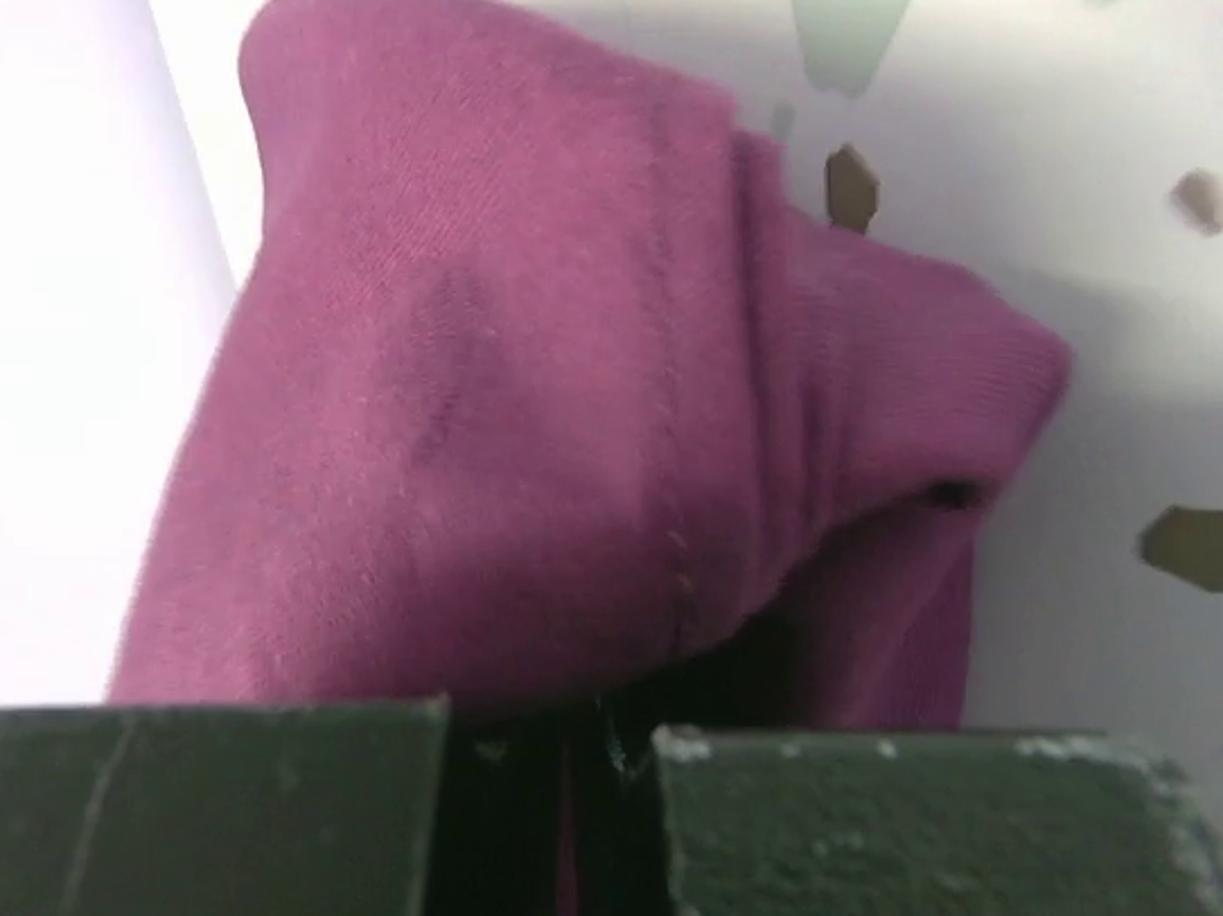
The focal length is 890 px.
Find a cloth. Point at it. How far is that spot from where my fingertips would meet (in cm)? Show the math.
Where the fingertips would meet: at (564, 558), depth ≈ 14.9 cm
Cloth: at (558, 404), depth ≈ 8.1 cm
Forward = object depth - fingertip depth = 8.1 - 14.9 = -6.8 cm
Right of the fingertips ≈ 0.0 cm
Down from the fingertips ≈ -2.2 cm
Total distance = √(forward² + right² + down²) = √((-6.8)² + 0.0² + (-2.2)²) = 7.1 cm
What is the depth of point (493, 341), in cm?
8.6
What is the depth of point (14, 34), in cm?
59.6
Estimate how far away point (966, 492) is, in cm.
8.4
